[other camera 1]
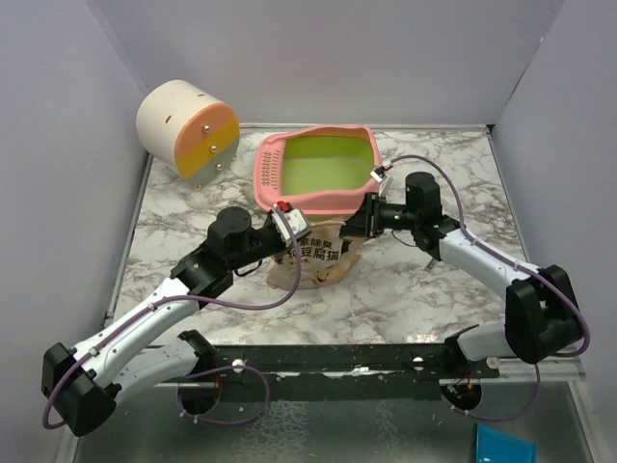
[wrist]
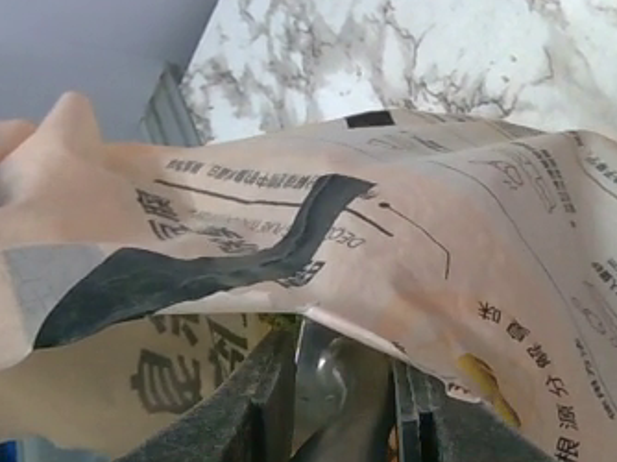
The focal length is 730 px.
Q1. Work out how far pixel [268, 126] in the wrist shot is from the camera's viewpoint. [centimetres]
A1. About 57.0 cm.

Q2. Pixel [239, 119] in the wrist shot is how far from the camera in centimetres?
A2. About 61.7 cm.

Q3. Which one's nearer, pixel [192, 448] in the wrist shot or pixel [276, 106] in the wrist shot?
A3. Pixel [192, 448] in the wrist shot.

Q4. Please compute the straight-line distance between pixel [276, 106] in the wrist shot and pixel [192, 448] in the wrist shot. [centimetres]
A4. About 49.4 cm.

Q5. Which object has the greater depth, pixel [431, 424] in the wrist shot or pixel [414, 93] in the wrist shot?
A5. Pixel [414, 93] in the wrist shot.

